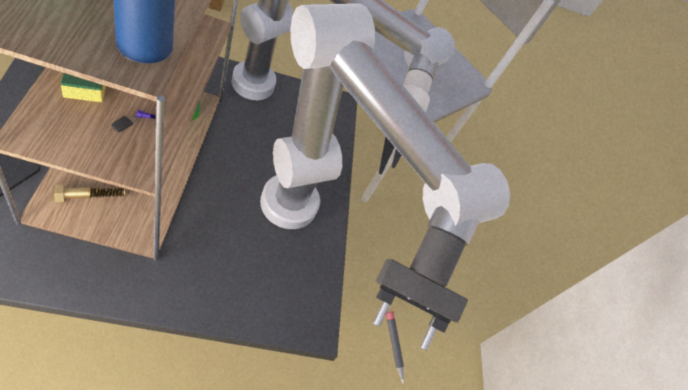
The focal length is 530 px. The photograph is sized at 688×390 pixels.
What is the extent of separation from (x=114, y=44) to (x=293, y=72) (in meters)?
1.615

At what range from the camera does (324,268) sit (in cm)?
107.2

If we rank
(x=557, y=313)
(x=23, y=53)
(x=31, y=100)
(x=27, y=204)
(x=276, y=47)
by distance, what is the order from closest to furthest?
1. (x=23, y=53)
2. (x=31, y=100)
3. (x=27, y=204)
4. (x=557, y=313)
5. (x=276, y=47)

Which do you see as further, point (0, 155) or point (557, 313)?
point (557, 313)

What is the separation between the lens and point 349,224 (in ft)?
6.249

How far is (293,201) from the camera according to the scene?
105.4 cm

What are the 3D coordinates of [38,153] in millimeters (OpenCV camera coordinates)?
(-449, -61, 780)

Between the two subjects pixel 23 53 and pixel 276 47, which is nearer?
pixel 23 53

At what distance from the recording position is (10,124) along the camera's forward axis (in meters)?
0.791

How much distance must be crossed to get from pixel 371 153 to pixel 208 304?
4.157ft

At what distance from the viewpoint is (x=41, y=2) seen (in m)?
0.655

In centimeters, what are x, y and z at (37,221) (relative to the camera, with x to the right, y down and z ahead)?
(-54.4, 4.7, 94.3)

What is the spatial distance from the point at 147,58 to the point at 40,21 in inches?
5.31

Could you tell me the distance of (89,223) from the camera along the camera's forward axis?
0.969m

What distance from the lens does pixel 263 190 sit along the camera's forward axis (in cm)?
109.1

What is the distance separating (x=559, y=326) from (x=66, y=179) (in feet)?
4.063

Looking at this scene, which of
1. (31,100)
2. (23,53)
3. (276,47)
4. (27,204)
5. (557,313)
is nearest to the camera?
(23,53)

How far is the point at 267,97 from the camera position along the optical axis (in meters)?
1.274

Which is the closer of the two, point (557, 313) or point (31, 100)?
point (31, 100)

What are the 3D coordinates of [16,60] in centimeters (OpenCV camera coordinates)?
(-69.1, -28.3, 112.0)

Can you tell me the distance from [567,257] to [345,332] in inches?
40.17

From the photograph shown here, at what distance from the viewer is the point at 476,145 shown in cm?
233.0

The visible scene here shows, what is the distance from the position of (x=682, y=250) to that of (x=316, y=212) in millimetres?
763
